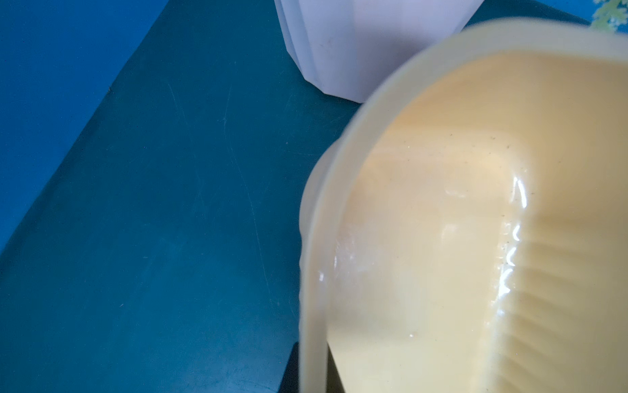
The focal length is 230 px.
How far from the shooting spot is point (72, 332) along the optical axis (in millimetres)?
170

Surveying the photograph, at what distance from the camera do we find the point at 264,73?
22.8cm

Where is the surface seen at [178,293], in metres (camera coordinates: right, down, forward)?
(-0.110, 0.074, 0.179)

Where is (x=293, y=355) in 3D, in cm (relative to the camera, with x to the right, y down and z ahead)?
(-0.7, 5.3, 7.9)

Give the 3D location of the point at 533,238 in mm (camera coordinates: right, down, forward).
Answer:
(124, 22, 130)

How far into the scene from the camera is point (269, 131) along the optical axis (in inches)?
8.44

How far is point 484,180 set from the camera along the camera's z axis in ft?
0.43

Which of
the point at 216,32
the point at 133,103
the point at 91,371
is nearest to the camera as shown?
the point at 91,371

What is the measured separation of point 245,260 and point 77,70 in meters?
0.21

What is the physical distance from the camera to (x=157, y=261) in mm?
184

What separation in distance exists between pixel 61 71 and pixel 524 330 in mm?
377

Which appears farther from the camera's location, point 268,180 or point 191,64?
point 191,64

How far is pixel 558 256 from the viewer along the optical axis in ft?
0.40

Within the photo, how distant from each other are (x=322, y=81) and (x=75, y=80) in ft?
0.70

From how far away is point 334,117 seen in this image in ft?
0.72

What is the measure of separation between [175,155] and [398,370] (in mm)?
233

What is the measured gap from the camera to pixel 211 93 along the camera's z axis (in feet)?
0.72

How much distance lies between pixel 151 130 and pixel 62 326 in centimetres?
16.3

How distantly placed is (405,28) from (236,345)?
0.775 ft

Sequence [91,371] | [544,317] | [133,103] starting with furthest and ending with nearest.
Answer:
[133,103] > [91,371] > [544,317]

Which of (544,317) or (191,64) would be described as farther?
(191,64)

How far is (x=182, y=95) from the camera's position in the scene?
220 millimetres
